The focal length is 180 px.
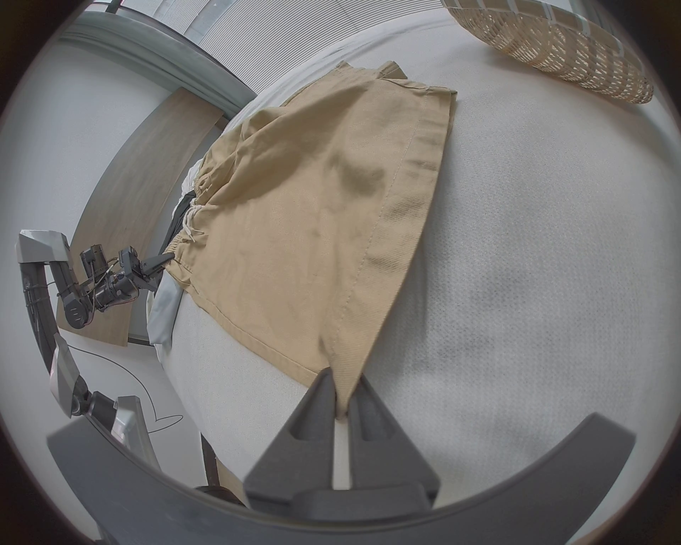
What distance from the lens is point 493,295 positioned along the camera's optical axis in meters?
0.07

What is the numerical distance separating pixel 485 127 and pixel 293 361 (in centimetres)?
20.0

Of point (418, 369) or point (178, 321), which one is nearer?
point (418, 369)

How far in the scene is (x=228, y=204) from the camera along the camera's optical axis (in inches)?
9.63

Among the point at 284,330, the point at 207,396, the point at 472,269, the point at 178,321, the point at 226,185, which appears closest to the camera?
the point at 472,269

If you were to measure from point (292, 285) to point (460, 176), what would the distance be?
130 mm

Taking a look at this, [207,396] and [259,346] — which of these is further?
[207,396]

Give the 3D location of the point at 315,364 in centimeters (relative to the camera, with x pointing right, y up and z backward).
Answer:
(-1.5, -5.5, -10.4)

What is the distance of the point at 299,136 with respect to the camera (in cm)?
15.7

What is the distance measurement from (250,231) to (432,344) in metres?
0.20

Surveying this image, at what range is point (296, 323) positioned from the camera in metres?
0.12

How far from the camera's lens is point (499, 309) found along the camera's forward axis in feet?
0.21

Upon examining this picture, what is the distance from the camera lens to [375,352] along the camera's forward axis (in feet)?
0.29

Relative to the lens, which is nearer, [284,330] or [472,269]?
[472,269]

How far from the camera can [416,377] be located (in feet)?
0.25

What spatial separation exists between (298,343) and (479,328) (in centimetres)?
10.3

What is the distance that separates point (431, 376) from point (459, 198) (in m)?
0.09

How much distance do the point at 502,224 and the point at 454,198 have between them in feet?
0.09

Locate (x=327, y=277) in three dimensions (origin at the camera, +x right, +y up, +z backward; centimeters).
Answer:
(-0.8, -0.3, -11.5)

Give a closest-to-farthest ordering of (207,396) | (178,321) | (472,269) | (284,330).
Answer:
(472,269)
(284,330)
(207,396)
(178,321)

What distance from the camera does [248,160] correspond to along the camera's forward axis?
18.8 centimetres

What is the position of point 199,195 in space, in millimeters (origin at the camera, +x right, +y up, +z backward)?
(-280, 155, -295)

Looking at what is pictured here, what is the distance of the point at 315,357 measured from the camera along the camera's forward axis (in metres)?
0.11
